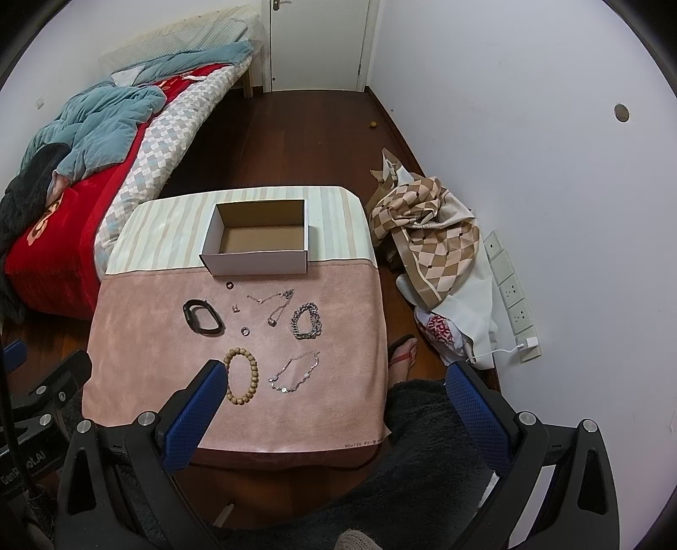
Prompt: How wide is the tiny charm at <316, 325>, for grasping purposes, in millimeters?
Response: 50

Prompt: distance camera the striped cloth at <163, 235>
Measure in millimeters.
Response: 484

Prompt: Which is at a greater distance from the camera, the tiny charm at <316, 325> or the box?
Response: box

